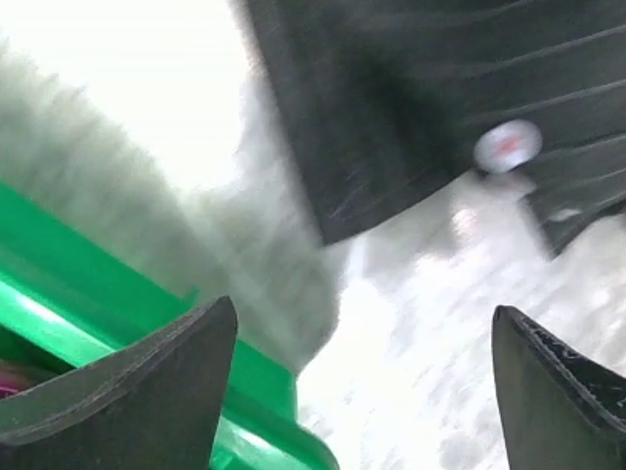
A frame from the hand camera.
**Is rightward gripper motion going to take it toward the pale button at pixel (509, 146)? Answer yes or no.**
Yes

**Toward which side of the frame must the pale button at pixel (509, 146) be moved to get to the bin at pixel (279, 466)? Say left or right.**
Left

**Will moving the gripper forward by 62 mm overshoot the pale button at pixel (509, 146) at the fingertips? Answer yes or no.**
Yes

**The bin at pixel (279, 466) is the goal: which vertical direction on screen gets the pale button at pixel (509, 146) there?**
Down

